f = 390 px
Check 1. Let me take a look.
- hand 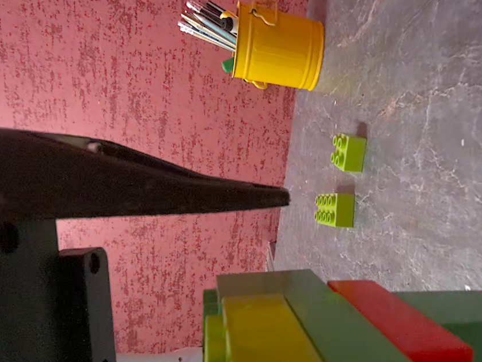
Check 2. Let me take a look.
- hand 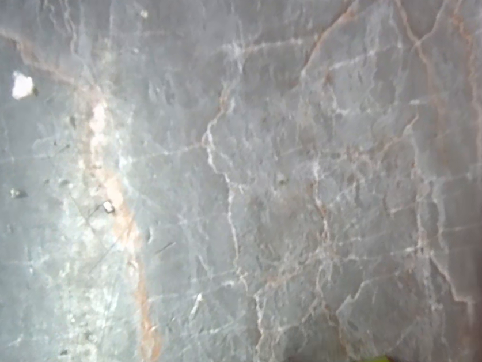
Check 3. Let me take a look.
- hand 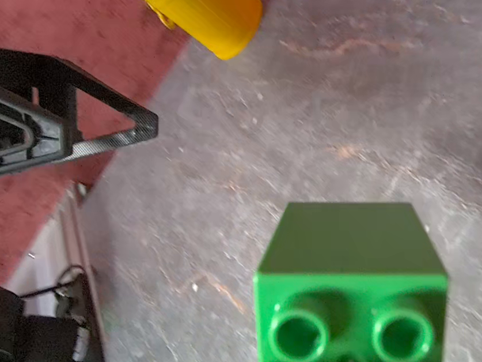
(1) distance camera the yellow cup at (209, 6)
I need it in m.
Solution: Around 0.485 metres.
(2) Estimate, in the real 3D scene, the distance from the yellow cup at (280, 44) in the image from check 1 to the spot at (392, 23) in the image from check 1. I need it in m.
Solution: My estimate is 0.225 metres.
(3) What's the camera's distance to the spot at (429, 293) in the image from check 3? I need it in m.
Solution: Somewhere near 0.059 metres.
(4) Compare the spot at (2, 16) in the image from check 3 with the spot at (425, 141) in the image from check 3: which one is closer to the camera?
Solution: Pretty sure it's the spot at (425, 141) in the image from check 3.
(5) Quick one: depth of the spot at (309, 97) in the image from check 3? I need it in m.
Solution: 0.400 metres, roughly.
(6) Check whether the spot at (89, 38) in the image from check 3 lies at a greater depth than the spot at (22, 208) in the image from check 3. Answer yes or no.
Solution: No
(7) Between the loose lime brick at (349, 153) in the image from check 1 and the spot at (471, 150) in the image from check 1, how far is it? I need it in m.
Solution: Around 0.160 metres.
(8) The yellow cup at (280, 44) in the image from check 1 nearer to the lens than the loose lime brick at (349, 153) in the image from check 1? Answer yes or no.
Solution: No
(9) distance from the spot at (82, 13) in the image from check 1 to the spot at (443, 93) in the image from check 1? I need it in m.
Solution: 0.644 metres
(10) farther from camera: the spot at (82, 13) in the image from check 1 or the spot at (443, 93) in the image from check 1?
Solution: The farther one is the spot at (82, 13) in the image from check 1.
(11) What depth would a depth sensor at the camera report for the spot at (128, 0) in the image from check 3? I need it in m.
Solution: Roughly 0.672 metres.
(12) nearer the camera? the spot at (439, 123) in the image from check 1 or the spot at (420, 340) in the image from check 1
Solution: The spot at (420, 340) in the image from check 1, I think.
